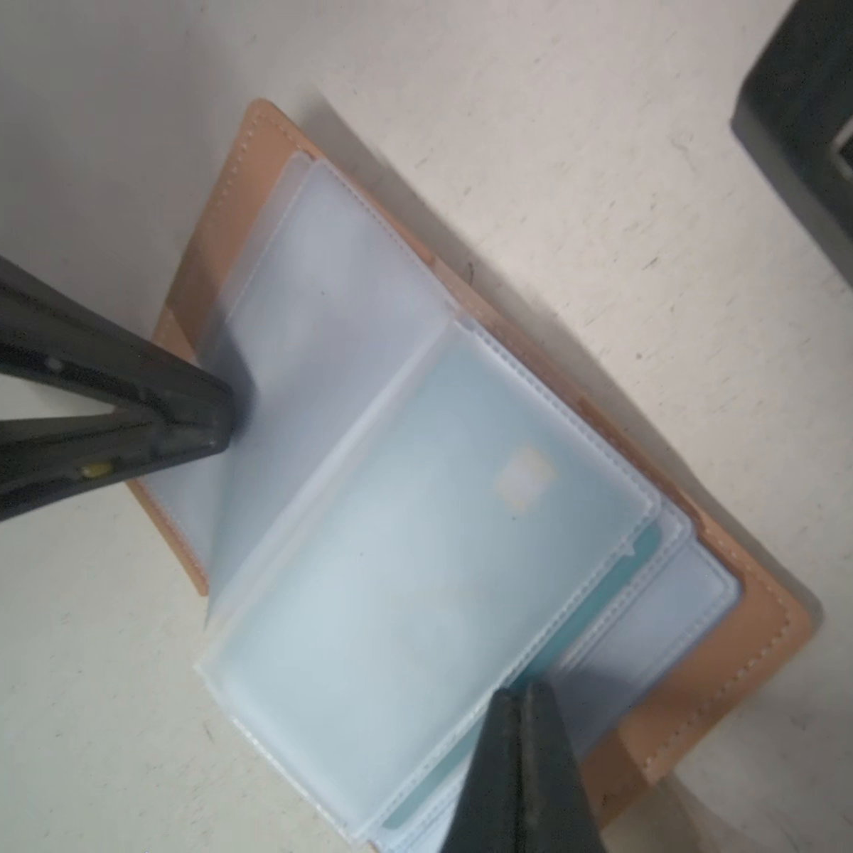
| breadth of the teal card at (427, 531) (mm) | 52 |
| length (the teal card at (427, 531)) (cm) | 9.9 |
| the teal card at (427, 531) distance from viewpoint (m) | 0.099 |
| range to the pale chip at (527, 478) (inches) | 3.7 |
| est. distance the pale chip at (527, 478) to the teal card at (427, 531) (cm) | 2.4 |
